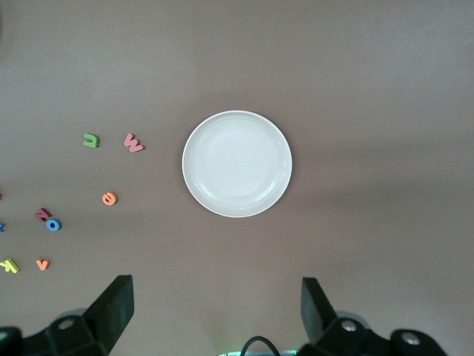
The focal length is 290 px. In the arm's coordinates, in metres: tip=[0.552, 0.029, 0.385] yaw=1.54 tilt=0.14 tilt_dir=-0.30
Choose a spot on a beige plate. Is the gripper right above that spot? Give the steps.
Beige plate: pixel (237, 163)
Spot straight below the gripper: (238, 159)
Gap right in the image ≈ -0.003 m
Gap up in the image ≈ -0.008 m
Image right, in the arm's axes = (cos(yaw), sin(yaw)) = (cos(1.54), sin(1.54)) = (0.031, 1.000)
Image up, in the arm's axes = (-sin(yaw), cos(yaw)) = (-1.000, 0.031)
Move = gap right × image right + gap up × image up = -0.003 × (0.031, 1.000) + (-0.008) × (-1.000, 0.031) = (0.008, -0.003) m
New position = tip + move = (0.552, 0.029) + (0.008, -0.003) = (0.560, 0.026) m
Distance to move = √(0.008² + (-0.003)²) = 0.009 m
Lined up (within 0.02 m)? 0.009 < 0.02, so yes
